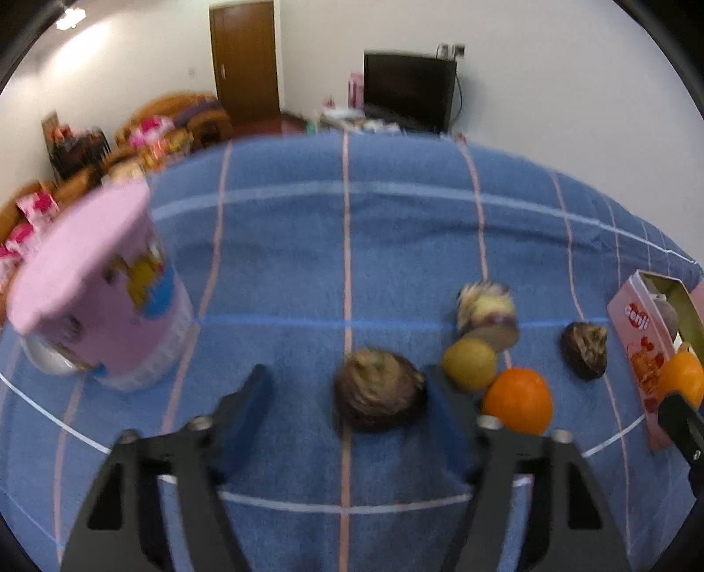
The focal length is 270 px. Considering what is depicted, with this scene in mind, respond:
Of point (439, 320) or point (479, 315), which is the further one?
point (439, 320)

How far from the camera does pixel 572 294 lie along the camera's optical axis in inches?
6.19

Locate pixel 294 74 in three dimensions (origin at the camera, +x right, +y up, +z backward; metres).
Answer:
(-0.655, 2.963, -2.549)

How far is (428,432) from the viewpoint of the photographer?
0.106m

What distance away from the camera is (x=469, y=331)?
0.375 feet

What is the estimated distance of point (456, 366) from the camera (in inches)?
4.22

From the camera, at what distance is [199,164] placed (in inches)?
6.94

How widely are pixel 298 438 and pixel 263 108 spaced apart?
431.8cm

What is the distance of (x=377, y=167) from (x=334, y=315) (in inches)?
4.00

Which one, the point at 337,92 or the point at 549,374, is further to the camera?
the point at 337,92

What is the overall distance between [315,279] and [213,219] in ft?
0.295

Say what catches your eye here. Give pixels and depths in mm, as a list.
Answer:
- small yellow fruit (470, 364): 104 mm
- dark brown fruit (379, 394): 98 mm

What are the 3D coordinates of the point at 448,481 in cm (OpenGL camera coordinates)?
(4.5, -7.8, -9.2)

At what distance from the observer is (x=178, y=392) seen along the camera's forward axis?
0.115 metres

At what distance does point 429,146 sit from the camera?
0.548 feet

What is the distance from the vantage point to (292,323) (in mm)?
143

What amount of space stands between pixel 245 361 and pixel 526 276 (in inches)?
7.44
